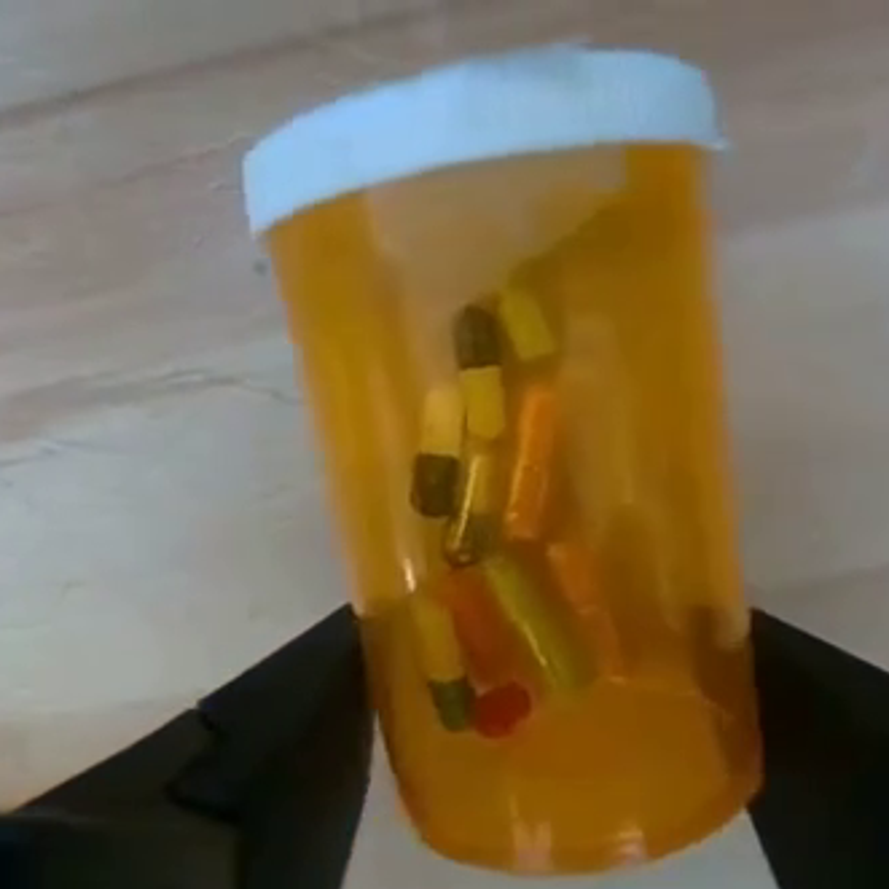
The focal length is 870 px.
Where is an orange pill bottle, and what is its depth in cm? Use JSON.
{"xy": [479, 218], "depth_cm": 7.9}
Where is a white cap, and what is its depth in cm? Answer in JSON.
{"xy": [546, 98], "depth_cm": 7.7}
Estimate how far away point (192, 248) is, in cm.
11.1
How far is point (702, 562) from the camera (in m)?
0.090
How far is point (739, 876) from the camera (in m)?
0.113
